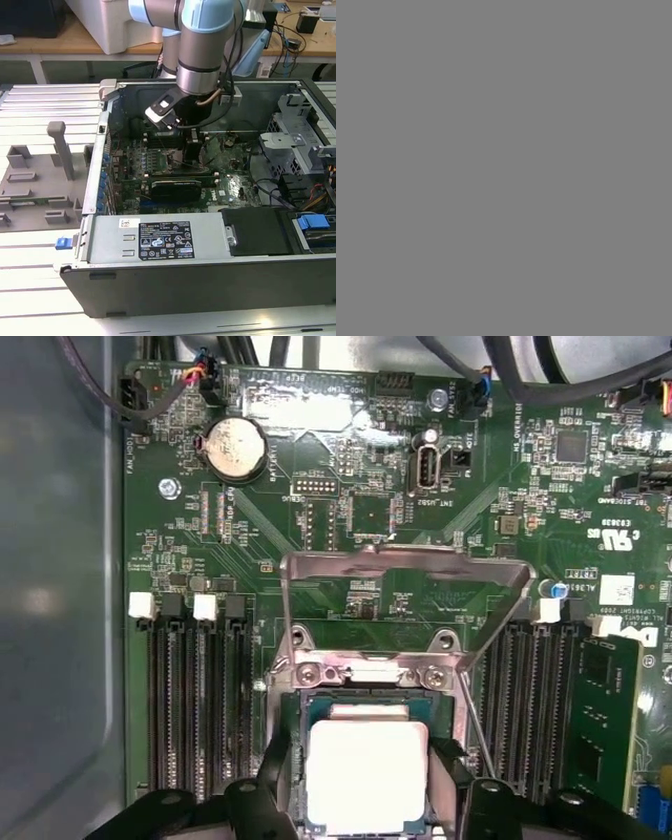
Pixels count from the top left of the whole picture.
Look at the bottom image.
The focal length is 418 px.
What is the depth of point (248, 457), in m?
0.14
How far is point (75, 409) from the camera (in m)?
0.12
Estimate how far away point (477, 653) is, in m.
0.16
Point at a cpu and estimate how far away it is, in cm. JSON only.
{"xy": [367, 770], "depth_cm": 14.8}
